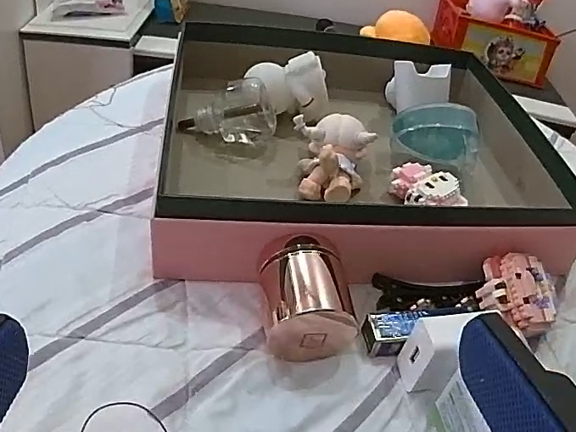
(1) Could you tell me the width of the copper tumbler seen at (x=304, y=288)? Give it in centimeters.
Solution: ~4.0 centimeters.
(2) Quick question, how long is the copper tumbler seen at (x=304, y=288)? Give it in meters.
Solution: ~0.063 meters.
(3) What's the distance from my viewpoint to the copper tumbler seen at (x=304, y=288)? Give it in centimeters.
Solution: ~24.2 centimeters.
